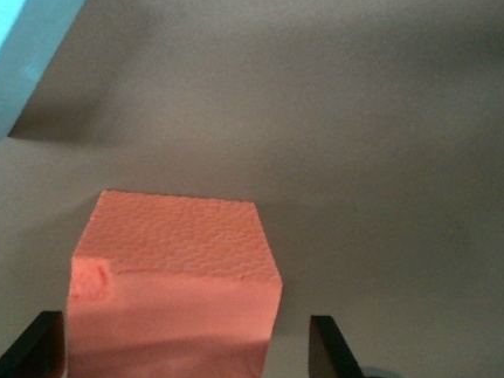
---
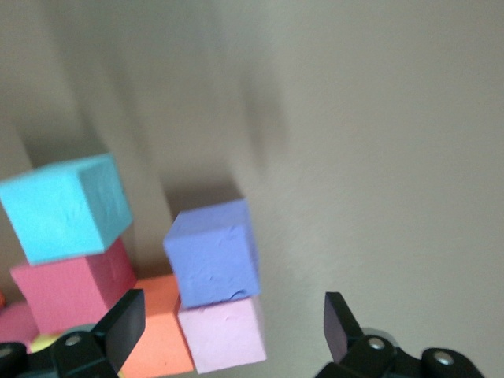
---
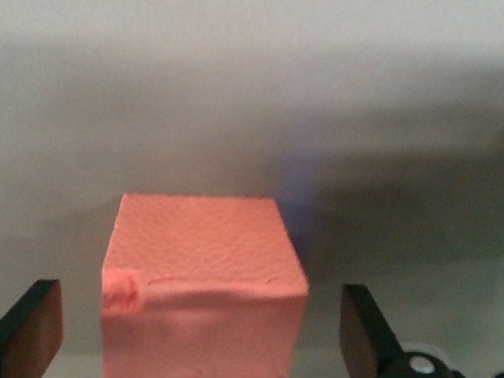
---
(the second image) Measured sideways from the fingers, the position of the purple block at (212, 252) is 2.1 cm to the left.
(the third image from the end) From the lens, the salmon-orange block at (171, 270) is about 12.1 cm away.
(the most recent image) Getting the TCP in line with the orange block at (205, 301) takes 0.3 cm to the right and 1.8 cm up.
